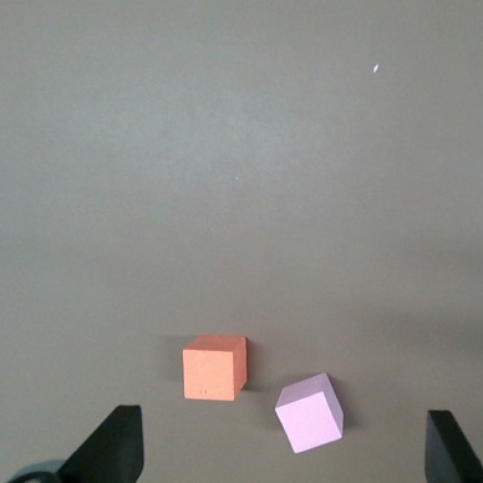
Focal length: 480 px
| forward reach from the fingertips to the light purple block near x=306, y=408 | 375mm |
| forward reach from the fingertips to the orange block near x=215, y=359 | 384mm |
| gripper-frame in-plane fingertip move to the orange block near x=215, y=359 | left: 105mm, down: 94mm |
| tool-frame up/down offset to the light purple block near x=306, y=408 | down: 149mm |
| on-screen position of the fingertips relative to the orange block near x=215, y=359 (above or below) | below |
